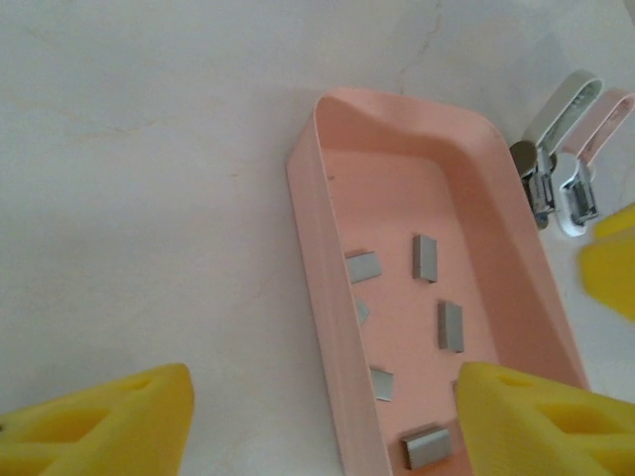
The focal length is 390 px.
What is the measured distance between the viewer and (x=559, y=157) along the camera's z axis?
0.314m

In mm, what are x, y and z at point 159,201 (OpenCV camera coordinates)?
(-67, -15, 163)

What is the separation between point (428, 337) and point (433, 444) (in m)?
0.051

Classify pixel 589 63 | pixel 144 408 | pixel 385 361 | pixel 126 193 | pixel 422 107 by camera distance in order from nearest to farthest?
1. pixel 144 408
2. pixel 126 193
3. pixel 385 361
4. pixel 422 107
5. pixel 589 63

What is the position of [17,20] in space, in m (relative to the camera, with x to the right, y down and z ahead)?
(-0.123, -0.089, 0.158)

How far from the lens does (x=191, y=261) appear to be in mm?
162

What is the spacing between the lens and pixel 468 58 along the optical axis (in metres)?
0.324

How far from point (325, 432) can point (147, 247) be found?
0.108 metres

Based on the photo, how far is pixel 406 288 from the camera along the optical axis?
0.212 m

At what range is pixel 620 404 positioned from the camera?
6.8 cm

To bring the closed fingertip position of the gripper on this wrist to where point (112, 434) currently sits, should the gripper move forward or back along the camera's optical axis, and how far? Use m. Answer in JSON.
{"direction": "back", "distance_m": 0.032}

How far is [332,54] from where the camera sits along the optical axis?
244mm

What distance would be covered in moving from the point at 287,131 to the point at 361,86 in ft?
0.234

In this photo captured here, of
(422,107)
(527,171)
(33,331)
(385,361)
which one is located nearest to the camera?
(33,331)

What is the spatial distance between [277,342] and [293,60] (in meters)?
0.159

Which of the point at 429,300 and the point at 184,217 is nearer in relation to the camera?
the point at 184,217

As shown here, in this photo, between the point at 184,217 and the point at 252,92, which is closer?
the point at 184,217

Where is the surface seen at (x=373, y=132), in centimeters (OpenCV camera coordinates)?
(3.1, -5.8, 21.5)

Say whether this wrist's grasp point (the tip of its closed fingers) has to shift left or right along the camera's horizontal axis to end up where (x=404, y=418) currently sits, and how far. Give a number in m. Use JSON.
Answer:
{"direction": "right", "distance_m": 0.040}

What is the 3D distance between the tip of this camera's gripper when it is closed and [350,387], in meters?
0.062

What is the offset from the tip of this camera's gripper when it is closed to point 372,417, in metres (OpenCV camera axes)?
(0.017, 0.028, 0.042)

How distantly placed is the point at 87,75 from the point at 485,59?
0.311 meters

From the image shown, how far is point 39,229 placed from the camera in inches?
5.49

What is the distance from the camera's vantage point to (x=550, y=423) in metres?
0.063

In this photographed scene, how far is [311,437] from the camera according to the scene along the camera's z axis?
0.533 ft

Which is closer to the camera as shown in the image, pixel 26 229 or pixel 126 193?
pixel 26 229

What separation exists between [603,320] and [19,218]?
37.0 cm
